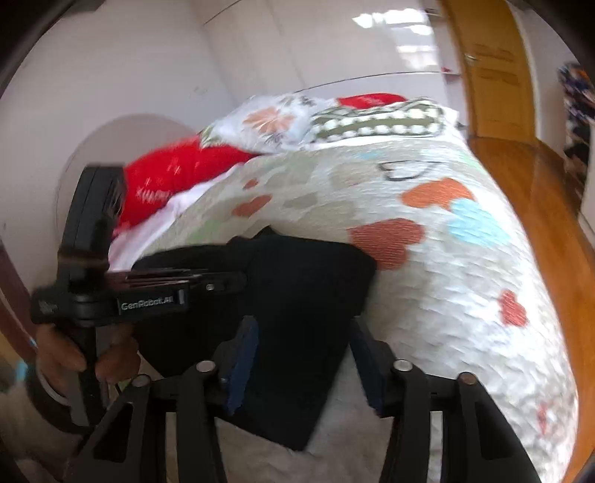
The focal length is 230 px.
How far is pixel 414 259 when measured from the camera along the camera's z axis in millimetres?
222

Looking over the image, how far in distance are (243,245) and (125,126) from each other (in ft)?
6.002

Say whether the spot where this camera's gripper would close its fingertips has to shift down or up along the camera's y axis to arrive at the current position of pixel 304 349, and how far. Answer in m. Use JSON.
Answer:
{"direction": "down", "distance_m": 0.035}

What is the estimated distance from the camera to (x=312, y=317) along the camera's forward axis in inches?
7.75

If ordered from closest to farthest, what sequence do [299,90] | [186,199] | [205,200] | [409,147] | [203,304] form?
[203,304], [409,147], [205,200], [186,199], [299,90]

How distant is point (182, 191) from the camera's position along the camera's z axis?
79.5cm

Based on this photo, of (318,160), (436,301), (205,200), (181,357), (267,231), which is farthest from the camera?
(205,200)

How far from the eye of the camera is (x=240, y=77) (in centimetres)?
183.3

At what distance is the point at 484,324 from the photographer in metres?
0.146

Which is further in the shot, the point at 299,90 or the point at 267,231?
the point at 299,90

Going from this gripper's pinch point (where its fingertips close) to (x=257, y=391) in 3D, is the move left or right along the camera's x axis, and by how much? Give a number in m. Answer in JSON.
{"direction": "left", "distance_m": 0.035}

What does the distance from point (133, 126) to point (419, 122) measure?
1912 mm

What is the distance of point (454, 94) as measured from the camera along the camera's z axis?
4.988 ft

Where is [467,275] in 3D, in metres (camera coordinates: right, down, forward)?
(0.168, 0.013, 0.185)

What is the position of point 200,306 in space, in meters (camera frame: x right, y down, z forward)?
(-0.113, 0.050, 0.244)

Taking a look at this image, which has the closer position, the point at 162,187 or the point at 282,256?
the point at 282,256

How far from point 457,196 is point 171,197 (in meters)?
0.925

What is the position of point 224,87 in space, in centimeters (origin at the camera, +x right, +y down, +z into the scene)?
(-83.4, -196.3, 191.4)

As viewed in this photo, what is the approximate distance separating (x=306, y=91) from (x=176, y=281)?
235.5cm

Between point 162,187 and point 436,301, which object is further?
point 162,187

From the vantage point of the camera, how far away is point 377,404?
0.065 m

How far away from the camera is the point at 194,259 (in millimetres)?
313

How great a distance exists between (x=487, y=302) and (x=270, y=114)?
86.1 centimetres

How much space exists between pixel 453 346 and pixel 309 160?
533 mm

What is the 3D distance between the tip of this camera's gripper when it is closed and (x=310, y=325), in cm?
6.7

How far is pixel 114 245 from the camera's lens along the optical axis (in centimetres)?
76.6

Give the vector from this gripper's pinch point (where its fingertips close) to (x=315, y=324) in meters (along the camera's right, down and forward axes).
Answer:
(0.013, 0.016, 0.064)
